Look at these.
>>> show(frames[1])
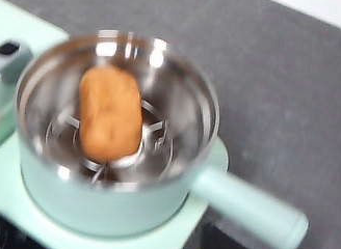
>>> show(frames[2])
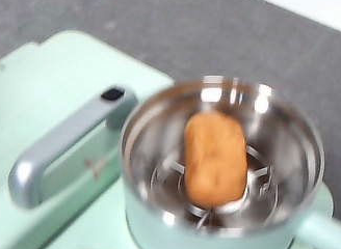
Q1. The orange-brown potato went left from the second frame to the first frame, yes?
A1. yes

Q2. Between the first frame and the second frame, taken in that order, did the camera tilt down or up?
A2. up

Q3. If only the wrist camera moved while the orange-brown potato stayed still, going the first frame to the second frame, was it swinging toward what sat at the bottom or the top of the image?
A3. the top

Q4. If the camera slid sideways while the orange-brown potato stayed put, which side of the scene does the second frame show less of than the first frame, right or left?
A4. right

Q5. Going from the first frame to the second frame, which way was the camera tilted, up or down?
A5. up

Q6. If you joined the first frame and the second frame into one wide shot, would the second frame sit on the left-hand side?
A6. yes

